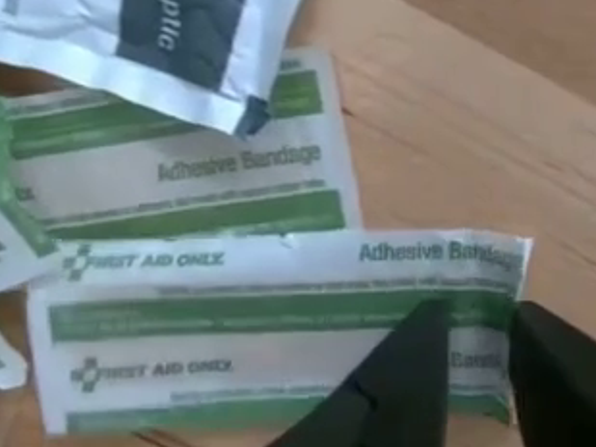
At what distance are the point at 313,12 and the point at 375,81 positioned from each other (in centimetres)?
1.3

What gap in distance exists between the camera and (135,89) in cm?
8.9

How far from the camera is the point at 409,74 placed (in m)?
0.085

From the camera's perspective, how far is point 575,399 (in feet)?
0.221

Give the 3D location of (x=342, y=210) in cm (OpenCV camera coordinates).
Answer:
(0.7, -0.2, 9.2)

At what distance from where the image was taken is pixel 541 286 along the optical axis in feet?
0.281

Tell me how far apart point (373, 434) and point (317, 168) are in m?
0.042

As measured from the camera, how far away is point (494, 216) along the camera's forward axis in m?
0.086

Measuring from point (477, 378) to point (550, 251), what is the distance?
2.2cm

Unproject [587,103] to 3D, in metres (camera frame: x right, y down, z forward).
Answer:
(0.039, -0.016, 0.078)

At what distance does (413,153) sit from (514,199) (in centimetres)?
1.6

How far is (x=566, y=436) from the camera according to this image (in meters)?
0.071

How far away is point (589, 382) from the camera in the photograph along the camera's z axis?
0.067 m

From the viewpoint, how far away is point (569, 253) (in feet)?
0.270

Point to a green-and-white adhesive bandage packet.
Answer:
[263,332]
